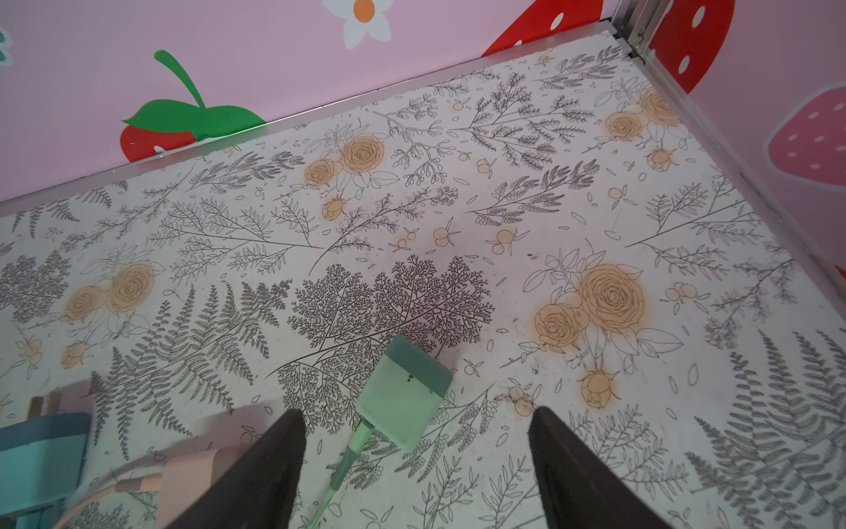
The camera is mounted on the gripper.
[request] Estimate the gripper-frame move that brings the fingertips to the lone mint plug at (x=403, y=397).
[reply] 0.9 centimetres to the left / 5.0 centimetres down / 5.3 centimetres forward
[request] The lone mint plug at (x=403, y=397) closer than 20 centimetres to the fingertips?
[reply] yes
